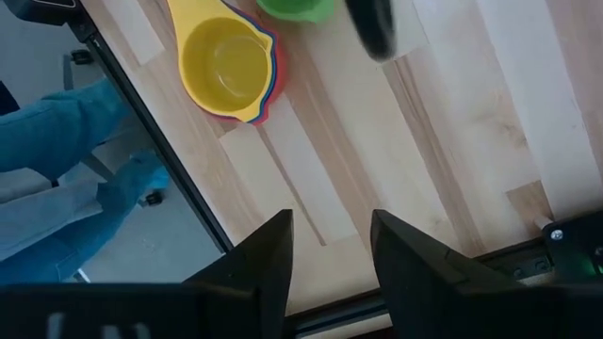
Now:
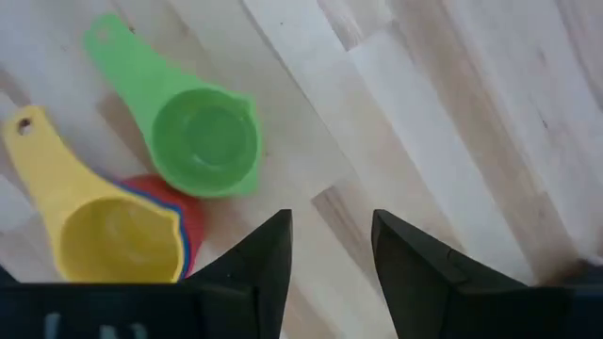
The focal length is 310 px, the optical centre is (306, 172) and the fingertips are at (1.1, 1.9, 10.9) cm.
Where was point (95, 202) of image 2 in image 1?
[212, 23]
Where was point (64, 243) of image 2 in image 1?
[186, 54]
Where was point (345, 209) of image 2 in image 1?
[412, 78]
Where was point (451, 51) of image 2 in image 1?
out of view
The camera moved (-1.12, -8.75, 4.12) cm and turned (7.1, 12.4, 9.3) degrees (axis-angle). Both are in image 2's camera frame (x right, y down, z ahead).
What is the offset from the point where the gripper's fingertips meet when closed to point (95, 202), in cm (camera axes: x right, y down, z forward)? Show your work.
Same point in image 1: (212, 23)
Lens distortion: small
With the camera's turn undone = (212, 23) rotated by (-7.1, -12.4, -9.3) degrees = (117, 79)
Disparity in y = 79 - 202 = -123 px
Pixels from centre = 79 - 172 = -93 px
Depth = (focal length * move down - pixels from centre * move ahead) / disparity = (310 * (-8.75) - (-93) * 4.12) / (-123) = (-2712.5 - (-383.16)) / (-123) = -2329.34 / (-123) = 18.9 cm
Right of the camera ~ -13.0 cm
Down from the camera ~ 1.9 cm
From the fingertips = (right, down, depth) - fingertips = (-13.0, 1.9, 18.9) - (1.1, 1.9, 10.9) = (-14.1, 0.0, 8.0) cm
If I closed now, would that point be between the fingertips? no
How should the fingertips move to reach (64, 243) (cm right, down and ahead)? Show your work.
Same point in image 1: (186, 54)
Lens distortion: small
With the camera's turn undone = (186, 54) rotated by (-7.1, -12.4, -9.3) degrees = (90, 113)
Disparity in y = 113 - 243 = -130 px
Pixels from centre = 113 - 172 = -59 px
Depth = (focal length * move down - pixels from centre * move ahead) / disparity = (310 * (-8.75) - (-59) * 4.12) / (-130) = (-2712.5 - (-243.08)) / (-130) = -2469.42 / (-130) = 19.0 cm
Right of the camera ~ -15.1 cm
Down from the camera ~ 4.4 cm
From the fingertips = (right, down, depth) - fingertips = (-15.1, 4.4, 19.0) - (1.1, 1.9, 10.9) = (-16.2, 2.5, 8.1) cm
If I closed now, would that point be between the fingertips? no
